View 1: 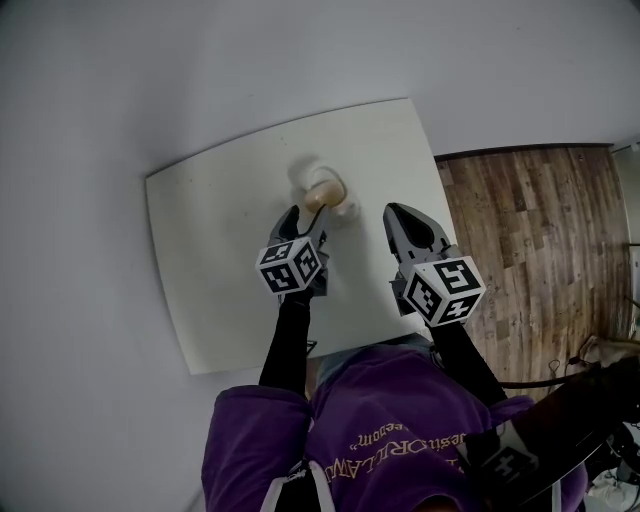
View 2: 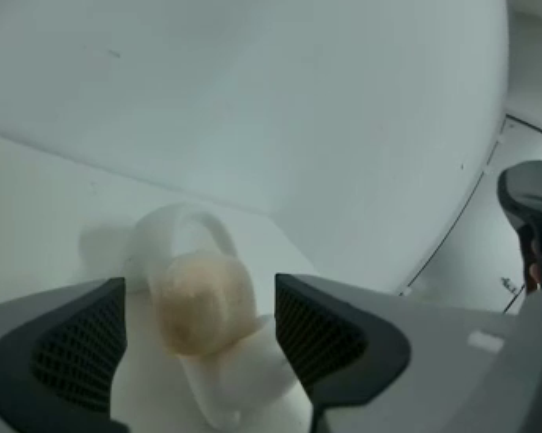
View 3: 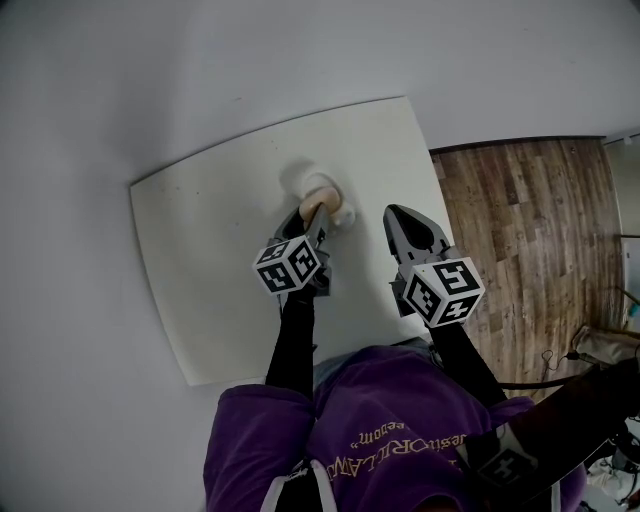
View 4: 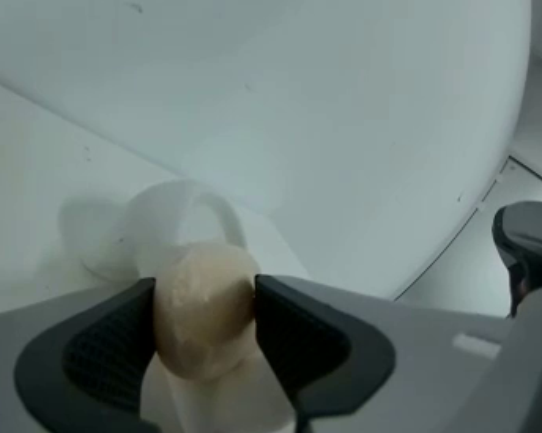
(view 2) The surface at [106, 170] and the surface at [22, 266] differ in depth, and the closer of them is the surface at [22, 266].
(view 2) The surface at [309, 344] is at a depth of 0.084 metres.
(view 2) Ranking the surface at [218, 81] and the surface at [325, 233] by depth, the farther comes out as the surface at [325, 233].
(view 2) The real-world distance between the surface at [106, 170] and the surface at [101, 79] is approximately 0.132 metres.
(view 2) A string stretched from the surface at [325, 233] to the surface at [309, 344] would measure 0.664 metres.
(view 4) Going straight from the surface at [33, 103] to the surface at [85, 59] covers 0.086 metres.
